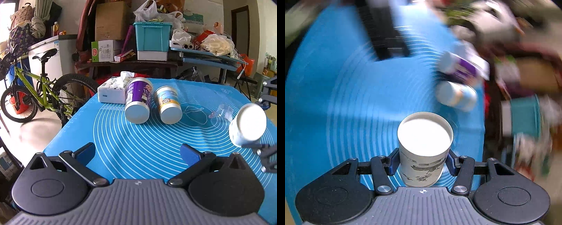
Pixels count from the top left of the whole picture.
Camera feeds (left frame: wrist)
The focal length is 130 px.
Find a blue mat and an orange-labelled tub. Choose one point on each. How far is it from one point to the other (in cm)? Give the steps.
Blue mat: at (120, 138), depth ≈ 24.6 cm
Orange-labelled tub: at (167, 107), depth ≈ 26.1 cm
Difference across the image ≈ 11.2 cm
Depth difference = 26.1 - 24.6 = 1.5 cm
Total distance = √(difference across the image² + depth difference²) = √(11.2² + 1.5²) = 11.3 cm
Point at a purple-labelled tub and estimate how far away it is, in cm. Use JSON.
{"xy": [138, 102], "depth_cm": 26.5}
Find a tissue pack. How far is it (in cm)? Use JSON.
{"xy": [112, 91], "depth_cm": 35.5}
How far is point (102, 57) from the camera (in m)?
1.05
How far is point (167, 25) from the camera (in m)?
0.84
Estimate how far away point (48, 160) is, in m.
0.07
